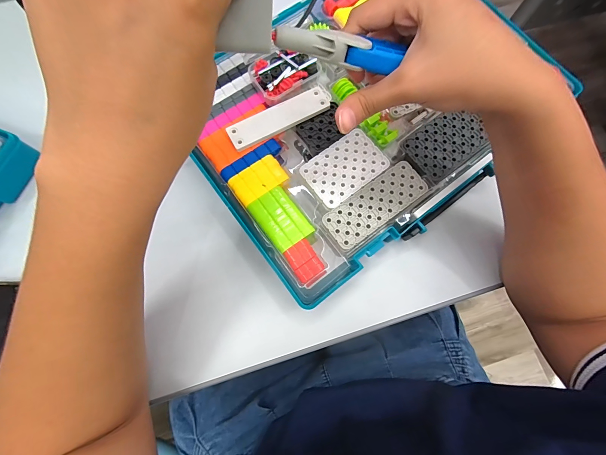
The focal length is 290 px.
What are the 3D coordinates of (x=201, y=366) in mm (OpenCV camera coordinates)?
(-94, 129, 273)

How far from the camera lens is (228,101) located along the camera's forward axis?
288 millimetres

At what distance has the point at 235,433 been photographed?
15.50 inches

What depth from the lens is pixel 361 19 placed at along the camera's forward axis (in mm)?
188

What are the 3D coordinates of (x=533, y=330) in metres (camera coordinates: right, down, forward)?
(0.216, 0.097, 0.274)

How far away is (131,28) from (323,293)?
0.212 metres

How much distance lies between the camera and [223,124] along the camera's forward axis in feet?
0.929

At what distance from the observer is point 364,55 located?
6.97 inches

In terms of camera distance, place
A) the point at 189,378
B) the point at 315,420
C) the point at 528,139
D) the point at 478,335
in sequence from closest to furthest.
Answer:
the point at 528,139 < the point at 189,378 < the point at 315,420 < the point at 478,335

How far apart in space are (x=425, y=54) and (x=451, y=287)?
215 millimetres

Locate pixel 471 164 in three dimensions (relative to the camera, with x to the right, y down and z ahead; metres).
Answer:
(0.162, -0.061, 0.281)

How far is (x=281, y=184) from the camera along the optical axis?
0.274 meters

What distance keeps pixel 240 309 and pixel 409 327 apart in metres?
0.264

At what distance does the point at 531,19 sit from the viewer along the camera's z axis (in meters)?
0.824

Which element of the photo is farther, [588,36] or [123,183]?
[588,36]

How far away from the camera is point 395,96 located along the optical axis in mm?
183

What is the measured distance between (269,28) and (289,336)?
0.246m

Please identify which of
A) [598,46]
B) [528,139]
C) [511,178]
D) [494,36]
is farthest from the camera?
[598,46]

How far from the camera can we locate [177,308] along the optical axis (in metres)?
0.284

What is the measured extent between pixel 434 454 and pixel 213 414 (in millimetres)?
300

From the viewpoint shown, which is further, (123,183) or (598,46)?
(598,46)

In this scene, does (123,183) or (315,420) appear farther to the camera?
(315,420)

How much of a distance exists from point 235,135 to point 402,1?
0.165 meters
